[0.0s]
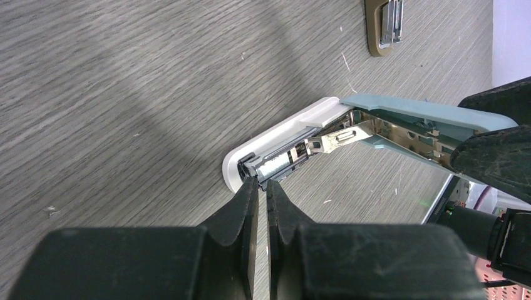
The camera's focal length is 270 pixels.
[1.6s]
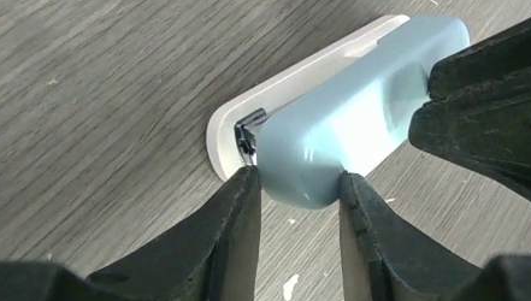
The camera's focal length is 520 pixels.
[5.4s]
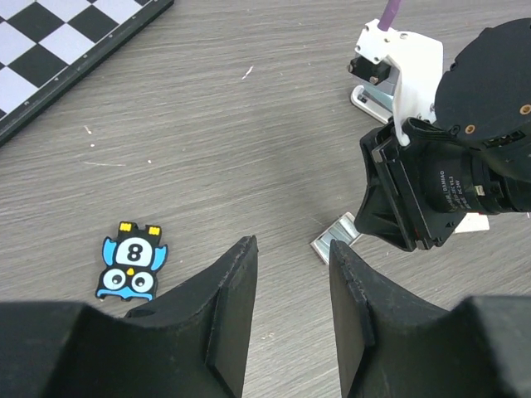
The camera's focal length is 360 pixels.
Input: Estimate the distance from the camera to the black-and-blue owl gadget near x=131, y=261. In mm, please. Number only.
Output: 326
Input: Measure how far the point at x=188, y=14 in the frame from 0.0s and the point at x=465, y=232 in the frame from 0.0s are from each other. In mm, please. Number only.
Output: 425
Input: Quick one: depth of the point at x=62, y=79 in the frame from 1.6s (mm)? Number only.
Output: 134
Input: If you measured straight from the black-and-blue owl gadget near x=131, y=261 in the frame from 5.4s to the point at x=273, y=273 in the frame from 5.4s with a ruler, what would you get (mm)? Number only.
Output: 133
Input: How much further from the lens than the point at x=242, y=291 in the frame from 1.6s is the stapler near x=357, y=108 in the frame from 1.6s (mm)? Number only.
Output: 41
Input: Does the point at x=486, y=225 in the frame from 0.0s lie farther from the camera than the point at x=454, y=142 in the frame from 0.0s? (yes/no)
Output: Yes.
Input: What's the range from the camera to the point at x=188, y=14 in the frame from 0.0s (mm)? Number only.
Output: 132
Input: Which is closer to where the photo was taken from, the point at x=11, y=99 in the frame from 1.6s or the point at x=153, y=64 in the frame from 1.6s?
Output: point at x=11, y=99 in the frame from 1.6s
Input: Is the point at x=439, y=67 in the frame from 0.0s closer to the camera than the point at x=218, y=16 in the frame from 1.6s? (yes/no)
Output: No.
